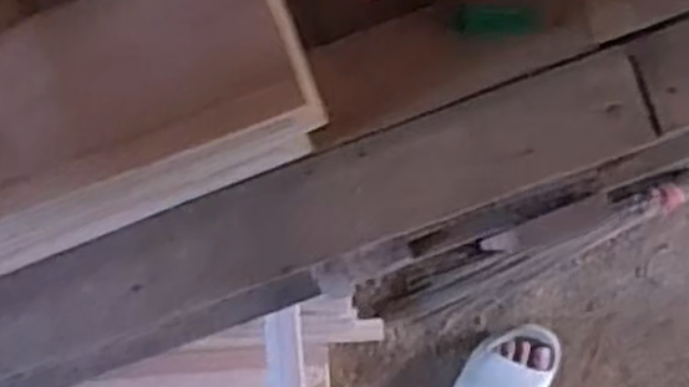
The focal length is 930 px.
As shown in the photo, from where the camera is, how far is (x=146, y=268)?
0.818 metres

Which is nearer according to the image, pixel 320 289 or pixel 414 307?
pixel 320 289

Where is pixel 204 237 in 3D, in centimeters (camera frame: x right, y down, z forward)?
(-12.0, 3.9, 81.8)

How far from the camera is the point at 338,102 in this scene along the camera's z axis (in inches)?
31.17

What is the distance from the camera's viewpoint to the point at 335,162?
79.7 cm

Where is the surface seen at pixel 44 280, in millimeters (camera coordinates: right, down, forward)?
(-255, 75, 811)

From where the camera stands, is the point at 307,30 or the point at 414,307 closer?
the point at 307,30

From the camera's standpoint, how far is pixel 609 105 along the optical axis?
2.521 ft

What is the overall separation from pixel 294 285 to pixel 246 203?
0.280 feet

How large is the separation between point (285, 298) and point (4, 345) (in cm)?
24.6

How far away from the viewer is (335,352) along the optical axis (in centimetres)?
138.0

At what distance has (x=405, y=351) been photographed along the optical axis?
139.4 centimetres

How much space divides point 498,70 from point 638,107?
12.2 cm

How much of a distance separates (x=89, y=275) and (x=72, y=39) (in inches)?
12.24

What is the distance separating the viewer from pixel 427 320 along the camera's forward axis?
55.03 inches

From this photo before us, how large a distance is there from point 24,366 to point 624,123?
55.9cm

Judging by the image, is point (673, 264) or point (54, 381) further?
point (673, 264)

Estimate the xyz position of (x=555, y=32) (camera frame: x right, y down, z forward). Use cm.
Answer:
(18.0, -13.7, 78.8)

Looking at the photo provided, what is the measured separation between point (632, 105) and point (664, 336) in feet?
2.316

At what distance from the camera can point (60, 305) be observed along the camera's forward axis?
2.693 ft

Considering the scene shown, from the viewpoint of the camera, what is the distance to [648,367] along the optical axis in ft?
4.466
